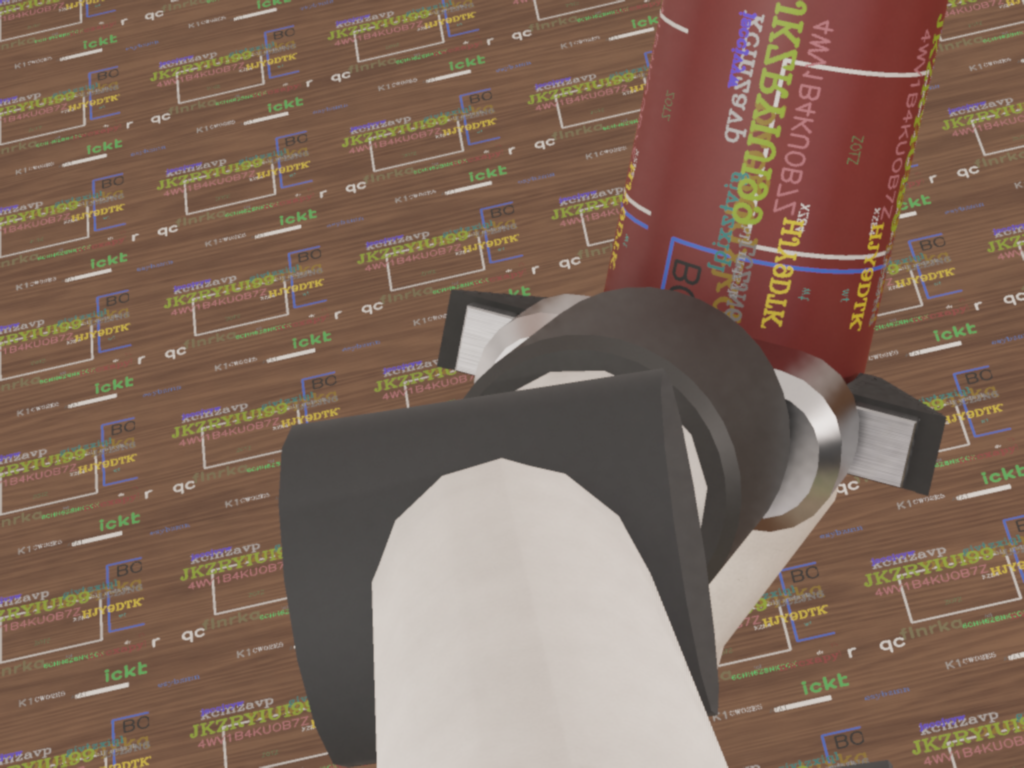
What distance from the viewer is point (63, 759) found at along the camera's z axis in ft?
8.511

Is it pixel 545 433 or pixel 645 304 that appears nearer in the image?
pixel 545 433

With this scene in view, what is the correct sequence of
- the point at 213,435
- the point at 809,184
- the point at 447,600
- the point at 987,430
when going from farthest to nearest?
1. the point at 213,435
2. the point at 987,430
3. the point at 809,184
4. the point at 447,600

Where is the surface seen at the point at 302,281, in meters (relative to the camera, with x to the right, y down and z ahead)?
(-0.186, -0.091, 2.979)

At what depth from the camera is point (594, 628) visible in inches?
21.95

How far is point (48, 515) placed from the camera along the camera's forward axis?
281.1cm

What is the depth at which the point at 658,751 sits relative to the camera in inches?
19.16

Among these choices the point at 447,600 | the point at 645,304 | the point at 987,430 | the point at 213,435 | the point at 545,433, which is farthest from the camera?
the point at 213,435

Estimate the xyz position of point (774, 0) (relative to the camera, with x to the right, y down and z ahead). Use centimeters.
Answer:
(6.9, -10.0, 87.7)

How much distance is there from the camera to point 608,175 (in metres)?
3.007

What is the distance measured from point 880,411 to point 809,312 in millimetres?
43

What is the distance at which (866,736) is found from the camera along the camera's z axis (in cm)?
245.2

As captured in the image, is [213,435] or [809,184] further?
[213,435]

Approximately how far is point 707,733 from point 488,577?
7.1 centimetres

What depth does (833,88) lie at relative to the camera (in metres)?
0.883

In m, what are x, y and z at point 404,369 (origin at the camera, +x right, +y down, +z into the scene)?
(-0.092, -0.012, 2.862)

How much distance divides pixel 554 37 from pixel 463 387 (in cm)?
49.1

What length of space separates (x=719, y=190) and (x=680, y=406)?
12.6cm

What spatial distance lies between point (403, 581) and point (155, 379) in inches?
90.50

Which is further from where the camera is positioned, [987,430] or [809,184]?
[987,430]

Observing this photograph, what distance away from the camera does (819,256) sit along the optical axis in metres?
0.897

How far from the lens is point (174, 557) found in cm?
274.2

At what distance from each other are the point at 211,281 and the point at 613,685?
8.216 ft
